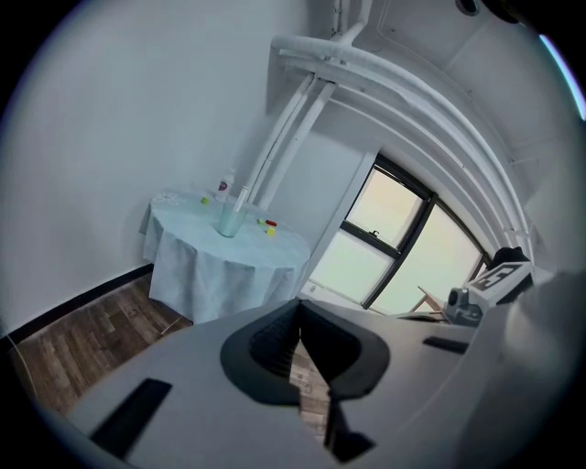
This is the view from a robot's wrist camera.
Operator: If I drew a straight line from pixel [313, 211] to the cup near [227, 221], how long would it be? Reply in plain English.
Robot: roughly 92.8 cm
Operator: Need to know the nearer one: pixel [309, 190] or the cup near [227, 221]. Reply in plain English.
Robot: It's the cup near [227, 221].
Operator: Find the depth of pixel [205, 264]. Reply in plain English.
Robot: 31.1 cm or so.
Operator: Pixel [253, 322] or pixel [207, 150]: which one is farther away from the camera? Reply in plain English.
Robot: Pixel [207, 150] is further away.
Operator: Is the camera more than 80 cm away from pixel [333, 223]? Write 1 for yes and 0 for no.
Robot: 1
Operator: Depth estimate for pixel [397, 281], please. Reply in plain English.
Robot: Around 148.7 cm.
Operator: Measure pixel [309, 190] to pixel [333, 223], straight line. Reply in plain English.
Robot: They're about 36.7 cm apart.
